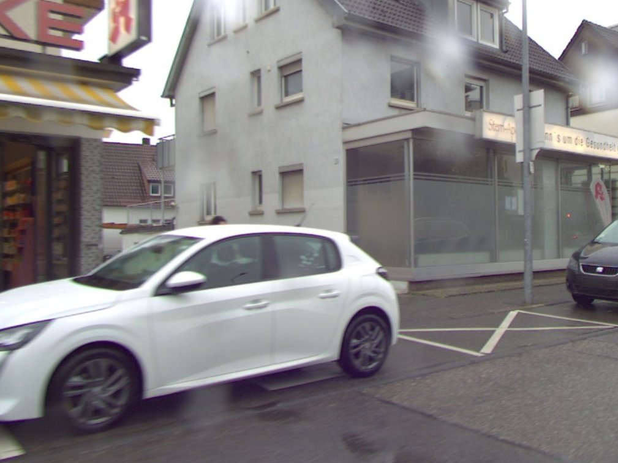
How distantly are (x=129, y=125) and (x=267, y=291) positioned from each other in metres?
2.68

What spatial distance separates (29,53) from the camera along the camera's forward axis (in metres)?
7.42

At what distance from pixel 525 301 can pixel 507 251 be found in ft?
12.5

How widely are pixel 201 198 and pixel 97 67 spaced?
38.8ft

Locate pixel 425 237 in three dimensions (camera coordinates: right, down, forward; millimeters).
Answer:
(2423, 124, 12401)

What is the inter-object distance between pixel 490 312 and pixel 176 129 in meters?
14.4

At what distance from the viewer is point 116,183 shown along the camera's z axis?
143 feet

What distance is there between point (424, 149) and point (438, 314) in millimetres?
6500

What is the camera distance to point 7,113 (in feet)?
19.7

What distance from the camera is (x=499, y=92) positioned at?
57.2 ft

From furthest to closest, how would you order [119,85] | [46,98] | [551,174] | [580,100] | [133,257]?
[580,100]
[551,174]
[119,85]
[46,98]
[133,257]

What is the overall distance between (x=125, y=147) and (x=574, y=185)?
119ft

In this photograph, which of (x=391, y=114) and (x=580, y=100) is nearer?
(x=391, y=114)

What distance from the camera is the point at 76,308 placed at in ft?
14.5

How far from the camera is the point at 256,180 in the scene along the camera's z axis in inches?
677

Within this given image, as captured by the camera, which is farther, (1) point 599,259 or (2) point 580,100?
(2) point 580,100

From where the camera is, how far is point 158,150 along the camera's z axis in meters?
22.2

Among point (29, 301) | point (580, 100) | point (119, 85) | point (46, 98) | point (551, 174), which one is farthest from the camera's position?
point (580, 100)

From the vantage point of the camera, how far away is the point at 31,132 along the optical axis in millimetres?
8312

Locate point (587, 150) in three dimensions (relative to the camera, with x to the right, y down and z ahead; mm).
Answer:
(7127, -1990, 15056)

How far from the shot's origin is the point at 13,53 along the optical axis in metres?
7.42

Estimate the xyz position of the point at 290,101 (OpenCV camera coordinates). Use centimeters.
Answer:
(-45, -319, 1554)

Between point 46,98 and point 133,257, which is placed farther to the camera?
point 46,98
